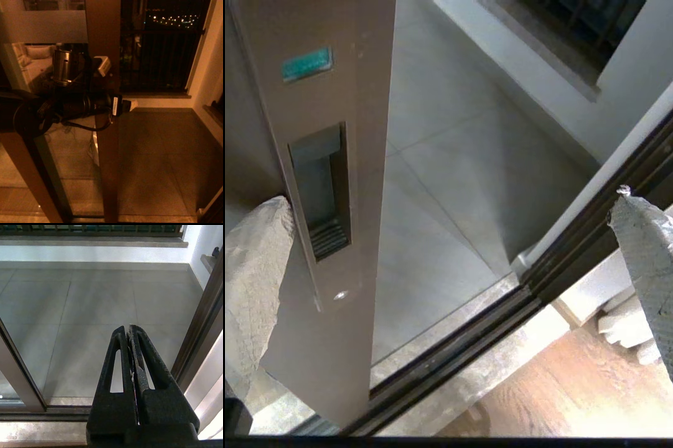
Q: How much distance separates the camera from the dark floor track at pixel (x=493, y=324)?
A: 120.8 cm
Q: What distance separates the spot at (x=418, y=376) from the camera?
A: 106.8 cm
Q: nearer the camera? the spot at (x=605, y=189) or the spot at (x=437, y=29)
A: the spot at (x=605, y=189)
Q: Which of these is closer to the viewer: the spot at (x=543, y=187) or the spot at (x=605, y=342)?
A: the spot at (x=605, y=342)
